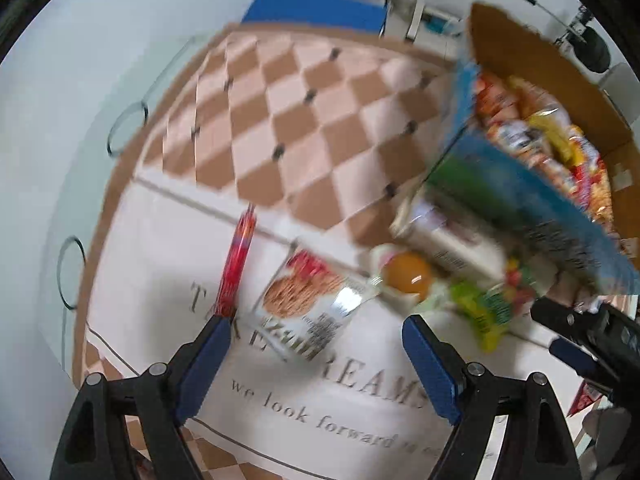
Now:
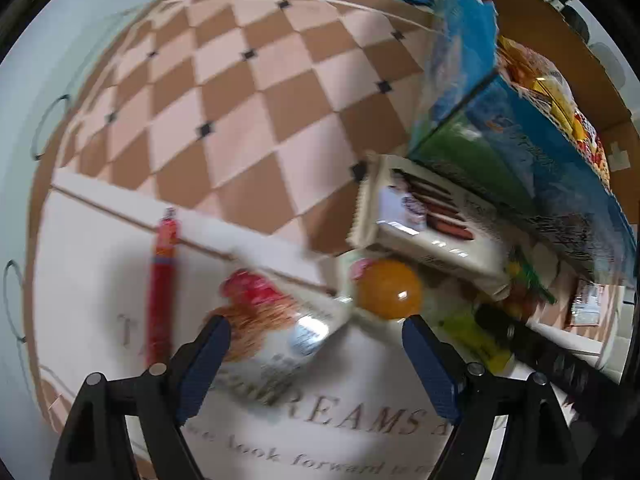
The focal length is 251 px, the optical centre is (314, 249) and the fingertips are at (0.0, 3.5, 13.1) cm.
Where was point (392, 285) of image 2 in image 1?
[410, 271]
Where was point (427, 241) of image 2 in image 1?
[441, 242]
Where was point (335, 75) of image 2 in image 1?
[376, 117]
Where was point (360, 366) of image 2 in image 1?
[384, 334]
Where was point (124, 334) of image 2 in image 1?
[193, 300]
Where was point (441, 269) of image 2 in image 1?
[451, 263]
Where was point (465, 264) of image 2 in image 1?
[469, 261]
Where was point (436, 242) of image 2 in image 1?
[448, 243]
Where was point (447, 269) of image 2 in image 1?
[455, 263]
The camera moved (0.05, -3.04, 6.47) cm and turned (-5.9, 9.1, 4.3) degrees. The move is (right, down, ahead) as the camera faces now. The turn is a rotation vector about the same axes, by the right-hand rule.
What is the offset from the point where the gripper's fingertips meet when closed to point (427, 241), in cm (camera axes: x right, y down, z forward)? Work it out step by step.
Match in image 1: (441, 242)
Lens distortion: too large to triangulate
Depth by eye: about 13.2 cm
Right of the camera: about 6.4 cm
Down from the camera: about -0.5 cm
Offset = (right, down, depth) - fingertips = (6.4, -0.5, 13.2) - (0.0, 3.5, 13.1) = (6.4, -4.0, 0.1) cm
Is that point where the fingertips would close? no
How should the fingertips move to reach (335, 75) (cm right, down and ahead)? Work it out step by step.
Match in image 1: (376, 117)
Lens distortion: too large to triangulate
Depth by eye: about 17.1 cm
Right of the camera: about 1.8 cm
Down from the camera: about -14.3 cm
Offset = (right, down, depth) - fingertips = (1.8, -14.3, 17.1) - (0.0, 3.5, 13.1) = (1.8, -17.8, 4.0) cm
Is that point where the fingertips would close? no
